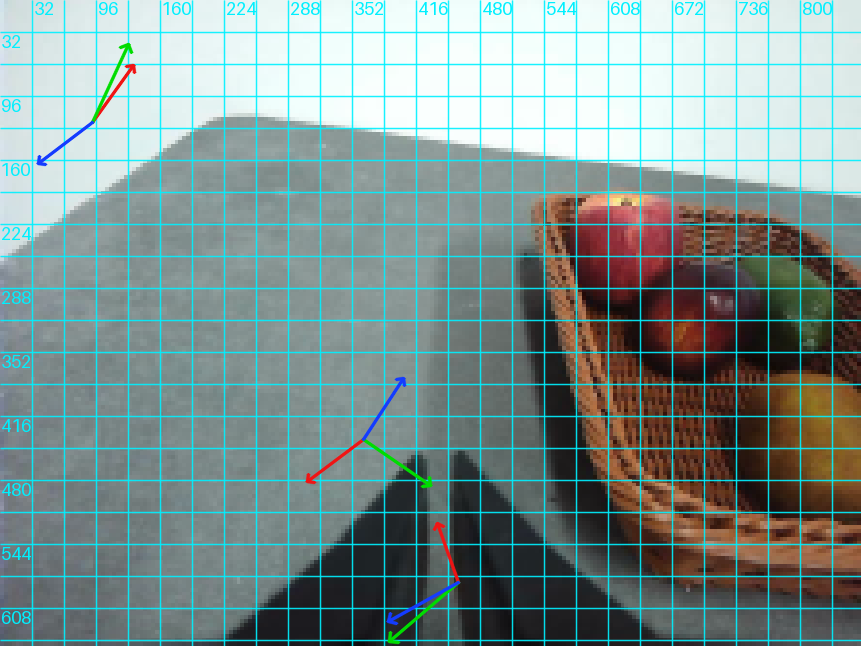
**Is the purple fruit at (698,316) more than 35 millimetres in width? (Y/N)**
Y

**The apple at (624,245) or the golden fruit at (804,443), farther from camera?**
apple

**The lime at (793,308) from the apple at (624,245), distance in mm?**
96

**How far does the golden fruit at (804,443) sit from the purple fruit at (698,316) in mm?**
88

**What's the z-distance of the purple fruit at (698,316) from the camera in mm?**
317

